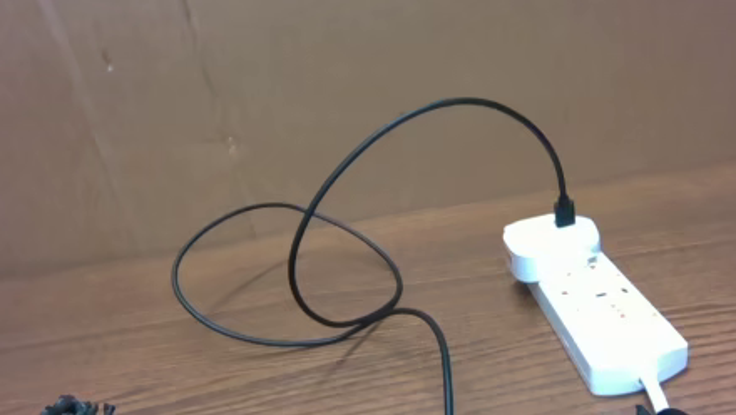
Prompt: What depth would a depth sensor at the camera report for the surface at 362,62?
Response: ~22.4 inches

Prompt: Need depth of the surface at 20,295 from the camera.
Response: ~24.7 inches

Prompt: How far does the camera sit from the surface at 390,40?
Response: ~22.0 inches

Prompt: Camera-to-surface at 25,86 range?
Response: ~23.3 inches

Prompt: Let me know the depth of the surface at 429,61.
Response: ~22.3 inches

Prompt: Depth reading at the surface at 691,96?
Response: ~22.3 inches

Prompt: Distance from the surface at 390,40 to the surface at 377,158?
Response: ~4.9 inches

